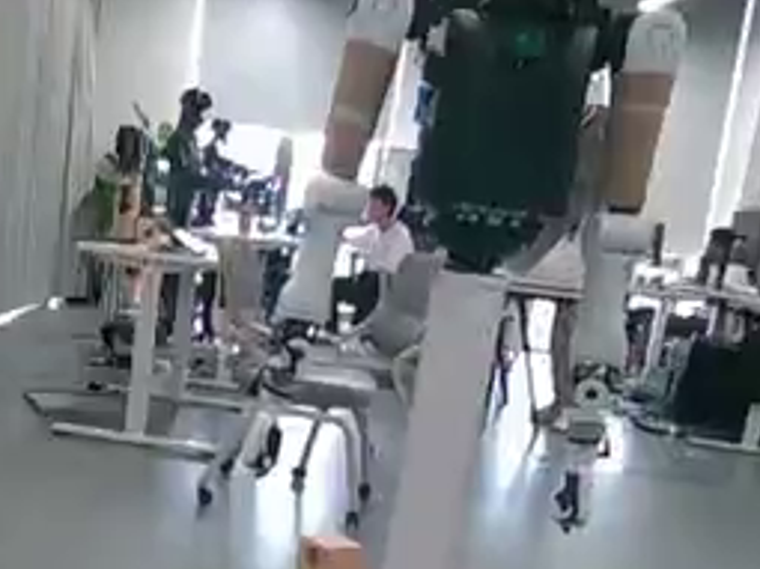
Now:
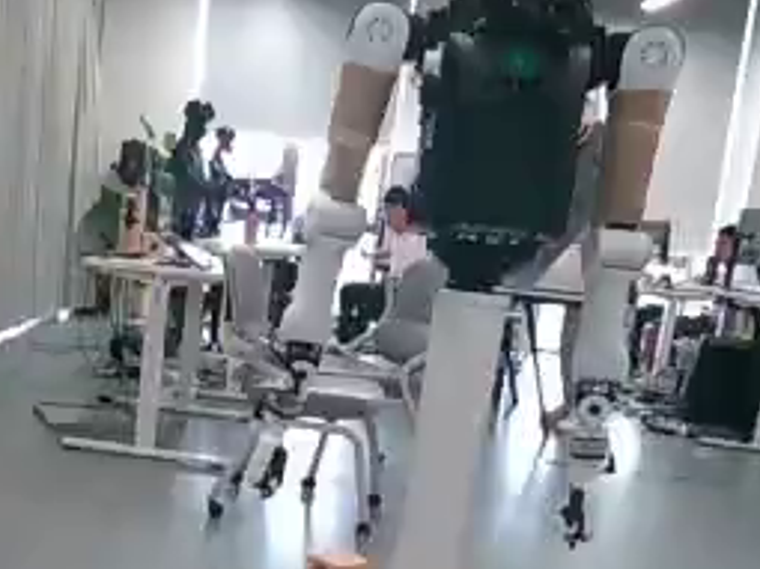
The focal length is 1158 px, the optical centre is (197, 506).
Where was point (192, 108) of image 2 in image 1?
[189, 97]
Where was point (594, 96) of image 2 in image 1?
[598, 78]
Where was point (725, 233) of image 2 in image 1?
[717, 235]
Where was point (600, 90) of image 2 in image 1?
[604, 72]
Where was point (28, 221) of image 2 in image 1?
[21, 208]
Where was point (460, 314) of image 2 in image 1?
[458, 300]
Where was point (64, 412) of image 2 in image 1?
[54, 398]
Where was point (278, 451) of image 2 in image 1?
[273, 430]
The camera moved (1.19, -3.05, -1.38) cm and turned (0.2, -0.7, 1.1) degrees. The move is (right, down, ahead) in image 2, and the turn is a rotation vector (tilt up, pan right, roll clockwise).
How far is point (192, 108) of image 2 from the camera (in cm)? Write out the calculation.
Match in image 1: (189, 97)
Lens distortion: small
With the camera's turn undone = (189, 97) rotated by (-0.2, 0.7, -1.1) degrees = (195, 102)
Parallax in y = 102 - 108 = -6 px, too small to triangulate
Estimated depth ≈ 589.1 cm
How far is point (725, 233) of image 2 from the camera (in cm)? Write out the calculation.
Match in image 1: (717, 235)
Lens distortion: small
With the camera's turn undone = (717, 235) rotated by (-0.2, 0.7, -1.1) degrees = (728, 228)
Parallax in y = 228 - 233 = -5 px, too small to triangulate
Estimated depth ≈ 658.2 cm
